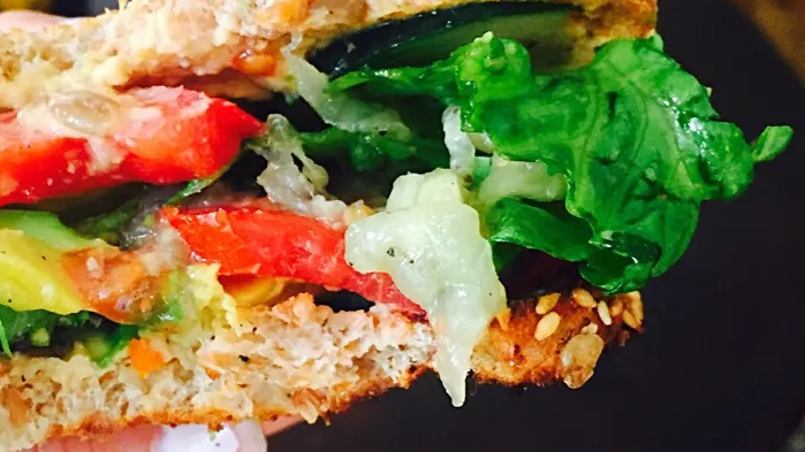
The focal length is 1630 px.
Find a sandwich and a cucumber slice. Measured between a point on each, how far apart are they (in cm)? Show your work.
Sandwich: at (223, 193), depth ≈ 21.4 cm
Cucumber slice: at (453, 35), depth ≈ 20.2 cm
Offset in the image plane ≈ 3.5 cm
Depth offset = 21.4 - 20.2 = 1.2 cm
Total distance = √(offset in the image plane² + depth offset²) = √(3.5² + 1.2²) = 3.7 cm
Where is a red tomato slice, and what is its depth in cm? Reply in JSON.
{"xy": [54, 159], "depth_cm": 20.3}
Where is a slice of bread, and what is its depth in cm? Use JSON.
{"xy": [167, 36], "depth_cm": 20.4}
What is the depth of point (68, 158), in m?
0.204
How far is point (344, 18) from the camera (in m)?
0.200
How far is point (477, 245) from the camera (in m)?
0.193
